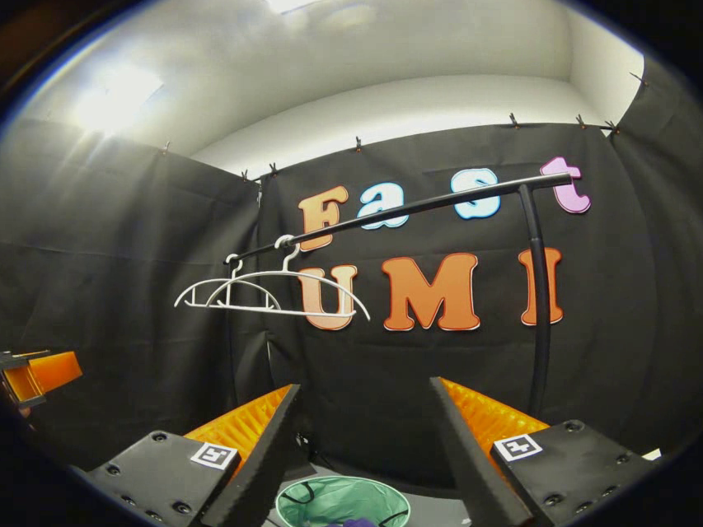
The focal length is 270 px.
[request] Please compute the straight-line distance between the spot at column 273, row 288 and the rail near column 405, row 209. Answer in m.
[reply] About 1.23 m
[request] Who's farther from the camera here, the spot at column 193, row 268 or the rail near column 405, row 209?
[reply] The spot at column 193, row 268
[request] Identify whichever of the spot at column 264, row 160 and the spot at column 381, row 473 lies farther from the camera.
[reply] The spot at column 264, row 160
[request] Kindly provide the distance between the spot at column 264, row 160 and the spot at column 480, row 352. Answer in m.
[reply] About 2.49 m
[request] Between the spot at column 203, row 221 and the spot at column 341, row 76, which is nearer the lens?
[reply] The spot at column 203, row 221
